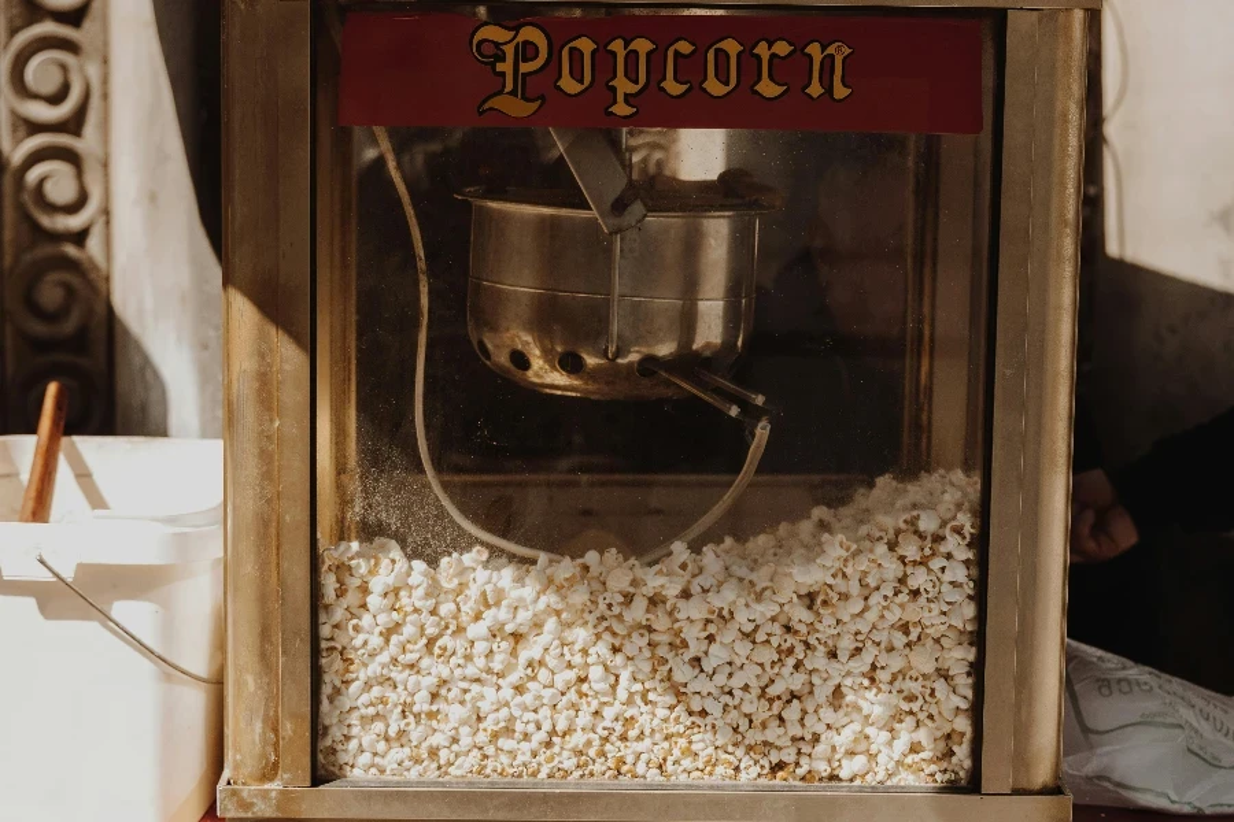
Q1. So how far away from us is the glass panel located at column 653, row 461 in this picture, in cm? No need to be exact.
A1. around 113 cm

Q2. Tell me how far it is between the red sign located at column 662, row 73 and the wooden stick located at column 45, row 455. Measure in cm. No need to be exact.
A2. around 58 cm

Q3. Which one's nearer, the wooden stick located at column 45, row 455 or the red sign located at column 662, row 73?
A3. the red sign

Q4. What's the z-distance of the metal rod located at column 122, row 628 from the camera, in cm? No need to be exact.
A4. around 116 cm

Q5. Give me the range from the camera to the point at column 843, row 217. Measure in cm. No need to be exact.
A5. around 111 cm

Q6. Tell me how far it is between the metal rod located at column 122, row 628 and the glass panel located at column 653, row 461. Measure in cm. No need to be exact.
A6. around 37 cm

